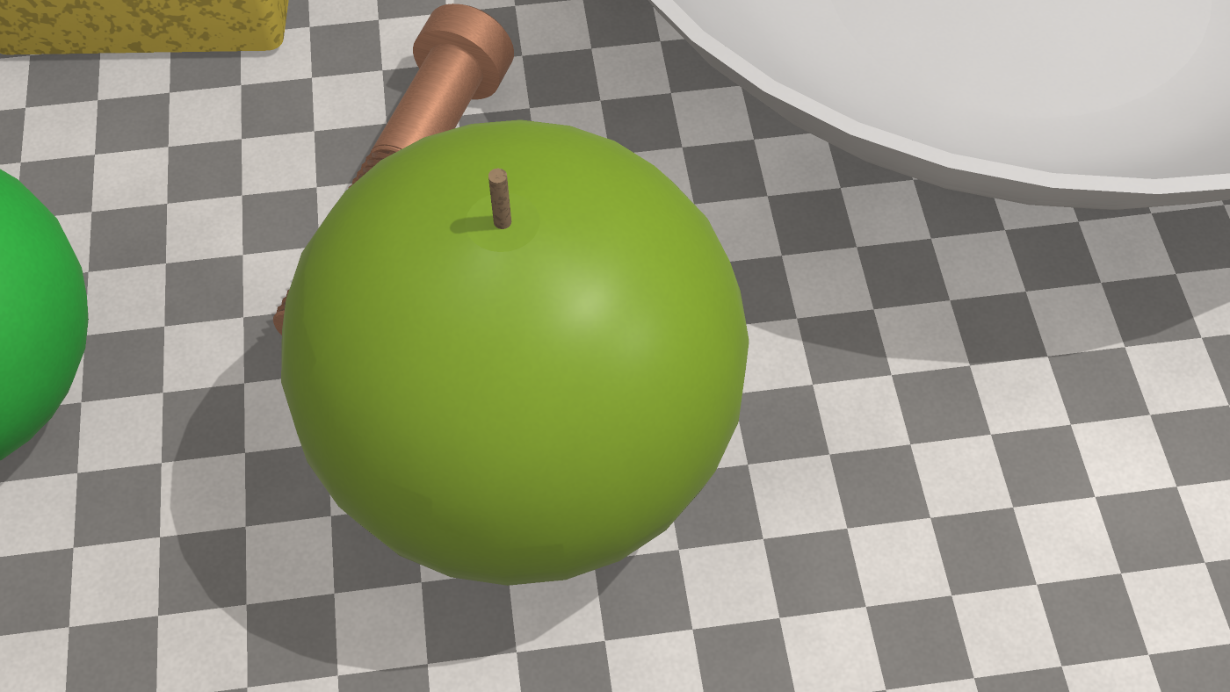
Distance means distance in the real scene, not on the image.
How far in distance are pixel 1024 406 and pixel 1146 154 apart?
5.9 centimetres

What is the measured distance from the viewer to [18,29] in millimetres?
320

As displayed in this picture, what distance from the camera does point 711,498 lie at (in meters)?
0.272

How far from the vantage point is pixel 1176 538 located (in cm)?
26.7

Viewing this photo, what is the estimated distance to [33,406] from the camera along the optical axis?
0.253 m

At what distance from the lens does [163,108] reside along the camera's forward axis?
0.321 metres

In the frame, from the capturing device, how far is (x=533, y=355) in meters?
0.214

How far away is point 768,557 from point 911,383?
44 mm

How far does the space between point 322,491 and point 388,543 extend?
4.2 centimetres

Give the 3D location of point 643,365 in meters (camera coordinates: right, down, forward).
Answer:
(0.004, 0.003, 0.219)

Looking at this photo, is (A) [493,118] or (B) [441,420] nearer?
(B) [441,420]

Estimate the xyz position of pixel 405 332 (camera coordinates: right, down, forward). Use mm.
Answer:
(-29, -2, 216)

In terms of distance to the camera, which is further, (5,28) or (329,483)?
(5,28)

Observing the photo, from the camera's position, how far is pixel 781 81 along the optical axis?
0.301m

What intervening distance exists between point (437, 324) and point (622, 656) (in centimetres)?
7.2

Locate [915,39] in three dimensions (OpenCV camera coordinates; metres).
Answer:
(0.061, -0.063, 0.324)

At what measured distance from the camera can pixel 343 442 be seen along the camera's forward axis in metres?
0.224

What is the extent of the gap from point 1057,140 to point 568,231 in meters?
0.129

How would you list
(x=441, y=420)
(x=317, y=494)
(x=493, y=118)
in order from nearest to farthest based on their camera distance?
(x=441, y=420) < (x=317, y=494) < (x=493, y=118)

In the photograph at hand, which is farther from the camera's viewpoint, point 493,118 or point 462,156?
point 493,118

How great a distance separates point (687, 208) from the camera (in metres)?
0.237

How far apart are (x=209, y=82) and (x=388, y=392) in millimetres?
133

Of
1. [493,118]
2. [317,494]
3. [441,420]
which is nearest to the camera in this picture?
[441,420]
